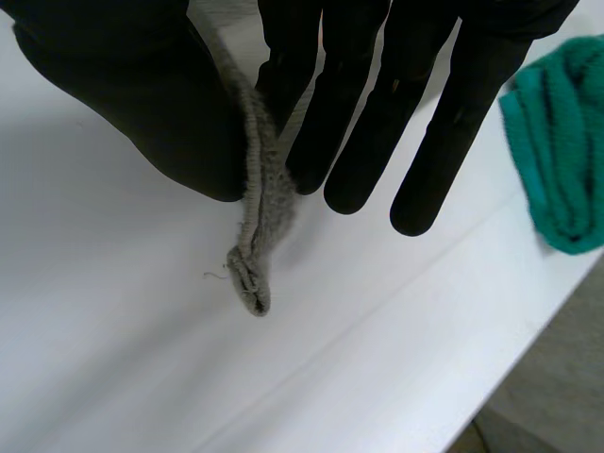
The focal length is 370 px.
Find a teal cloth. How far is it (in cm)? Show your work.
Location: (552, 109)
Edges: (552, 53), (552, 245)
Apparent size = 245 - 53 = 192 px
Physical size ≈ 16.1 cm
Distance from the camera = focal length * physical size / apparent size = 370 * 16.1 / 192 = 31.0 cm
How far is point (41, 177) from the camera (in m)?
0.17
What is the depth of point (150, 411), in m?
0.18
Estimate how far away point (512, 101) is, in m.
0.32
